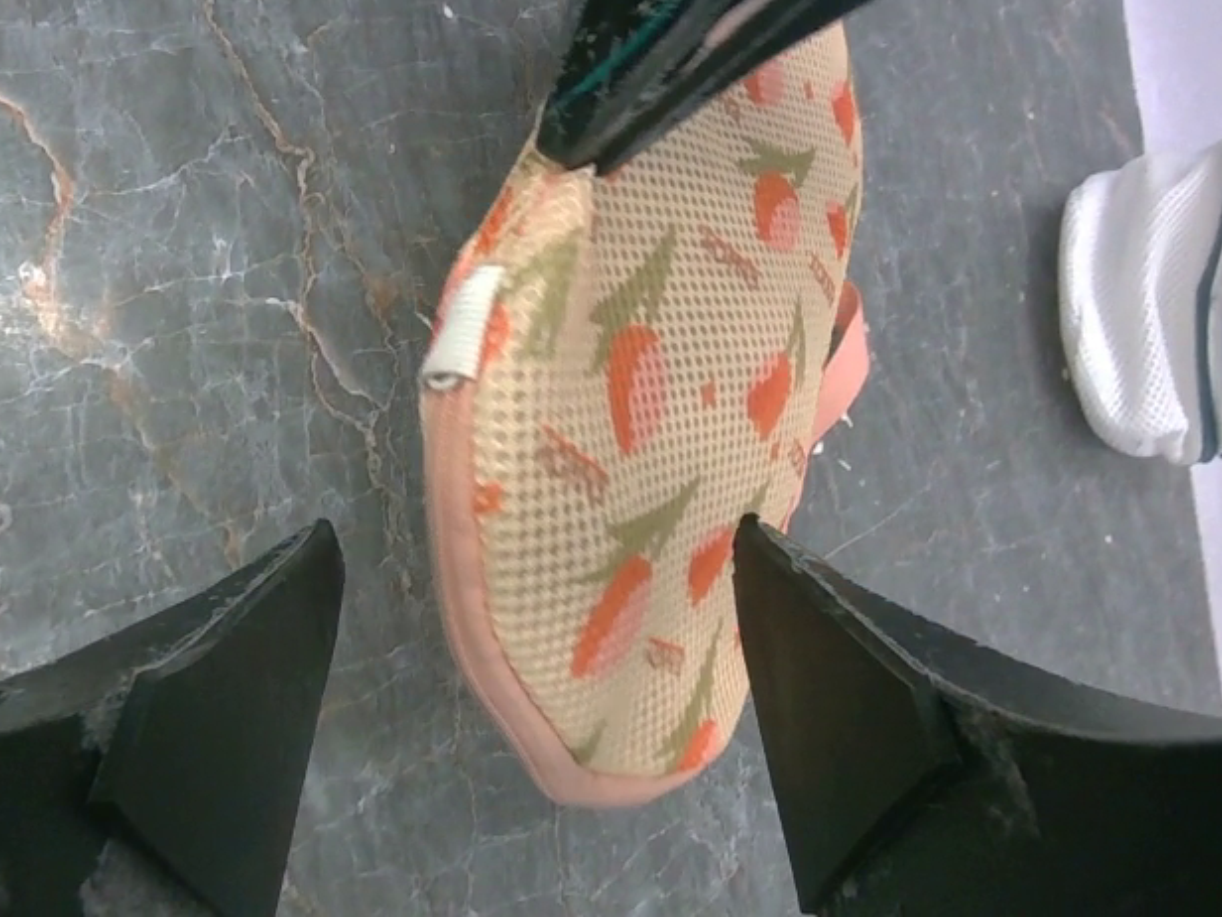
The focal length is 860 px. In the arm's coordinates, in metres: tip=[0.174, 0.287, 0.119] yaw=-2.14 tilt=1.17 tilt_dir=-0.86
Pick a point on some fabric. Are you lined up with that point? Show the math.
Fabric: at (1165, 221)
Going straight down, the gripper lands at: (533, 540)
Offset right in the image ≈ 0.405 m
Offset up in the image ≈ 0.183 m
Image right, in the arm's axes = (cos(yaw), sin(yaw)) = (cos(-2.14), sin(-2.14)) = (-0.539, -0.842)
Image up, in the arm's axes = (-sin(yaw), cos(yaw)) = (0.842, -0.539)
Move = offset right × image right + offset up × image up = 0.405 × (-0.539, -0.842) + 0.183 × (0.842, -0.539) = (-0.064, -0.440) m
Goal = tip + move = (0.174, 0.287) + (-0.064, -0.440) = (0.110, -0.153) m
Length of the move = √((-0.064)² + (-0.440)²) = 0.445 m
Lined up (within 0.02 m)? 0.445 ≥ 0.02, so no
